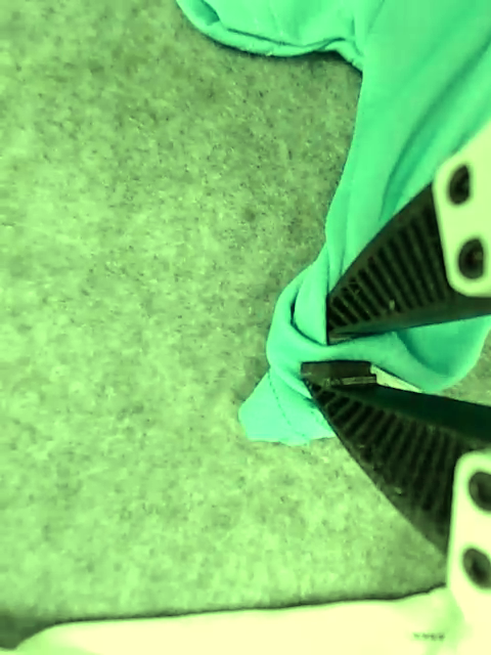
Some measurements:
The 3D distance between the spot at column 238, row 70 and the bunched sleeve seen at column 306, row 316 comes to 7.9 centimeters.
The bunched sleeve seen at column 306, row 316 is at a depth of 12.0 centimeters.
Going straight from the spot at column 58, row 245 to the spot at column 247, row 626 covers 11.7 centimeters.
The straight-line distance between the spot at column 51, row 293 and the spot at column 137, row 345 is 2.8 centimeters.
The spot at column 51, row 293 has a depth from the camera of 12.9 centimeters.
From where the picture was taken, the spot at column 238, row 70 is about 13.9 centimeters away.
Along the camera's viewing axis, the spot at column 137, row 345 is 13.0 centimeters out.
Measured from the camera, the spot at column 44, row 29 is 13.5 centimeters away.
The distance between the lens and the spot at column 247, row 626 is 12.7 centimeters.
